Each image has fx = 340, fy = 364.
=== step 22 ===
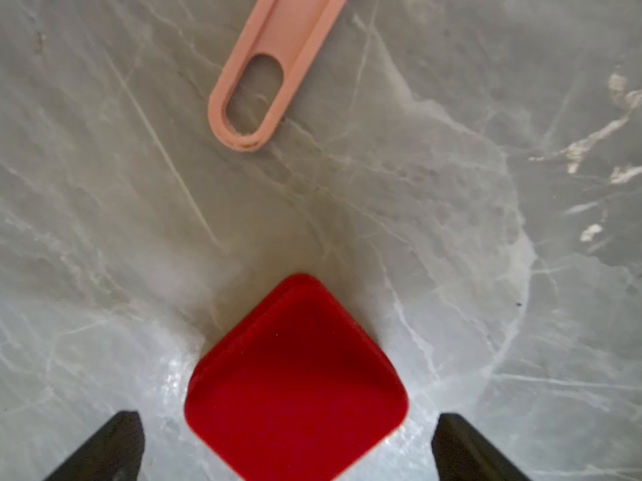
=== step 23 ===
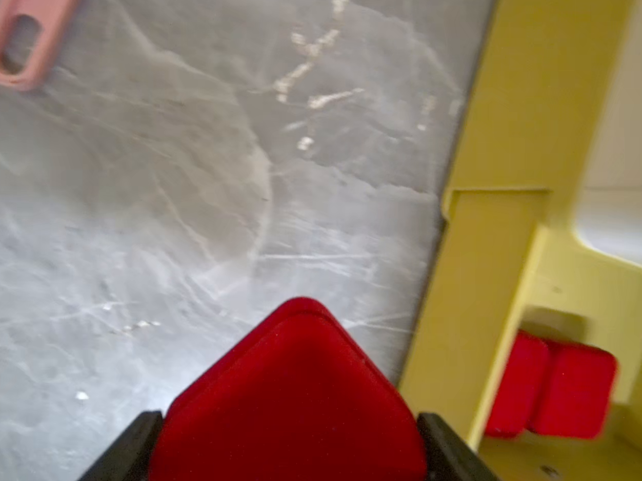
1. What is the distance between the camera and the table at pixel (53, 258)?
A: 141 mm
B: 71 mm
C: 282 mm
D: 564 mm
A
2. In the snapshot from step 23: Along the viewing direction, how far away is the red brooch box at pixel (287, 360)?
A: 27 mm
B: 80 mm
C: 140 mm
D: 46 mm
B
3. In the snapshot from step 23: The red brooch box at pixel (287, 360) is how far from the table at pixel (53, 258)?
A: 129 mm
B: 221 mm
A
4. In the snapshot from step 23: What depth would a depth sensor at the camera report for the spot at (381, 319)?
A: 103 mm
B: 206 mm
B
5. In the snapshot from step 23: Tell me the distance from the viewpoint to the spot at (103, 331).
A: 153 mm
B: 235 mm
A
